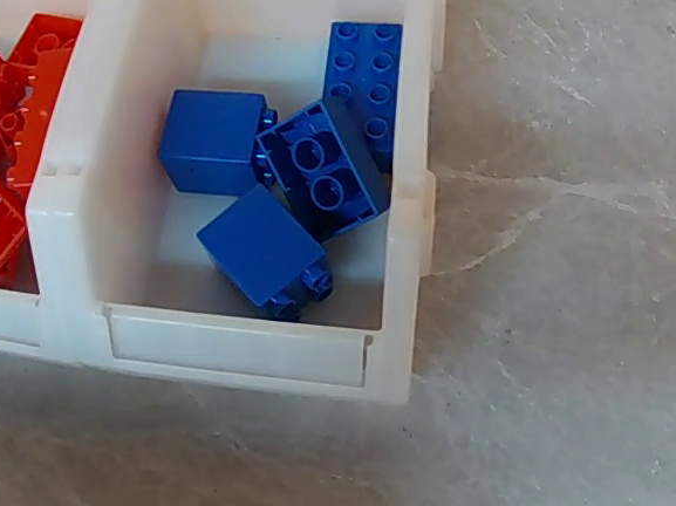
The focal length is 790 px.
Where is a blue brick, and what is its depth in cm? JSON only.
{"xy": [257, 241], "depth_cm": 28.6}
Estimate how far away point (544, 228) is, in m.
0.31
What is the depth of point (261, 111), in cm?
31.2
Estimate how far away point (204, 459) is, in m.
0.29
